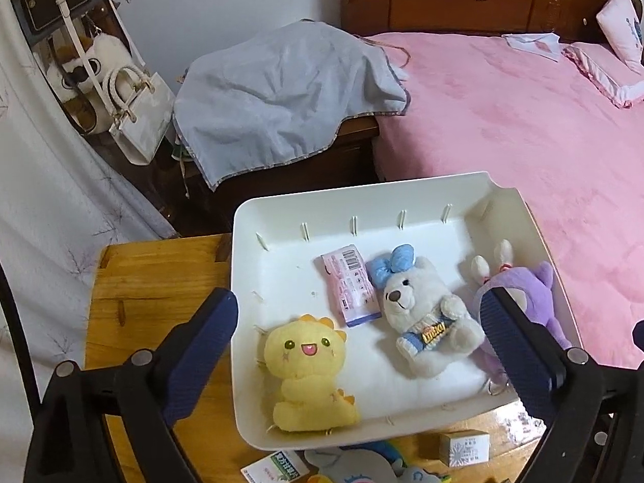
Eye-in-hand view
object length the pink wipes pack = 3.4 inches.
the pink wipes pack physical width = 1.6 inches.
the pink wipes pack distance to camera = 12.7 inches.
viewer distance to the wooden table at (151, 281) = 13.6 inches.
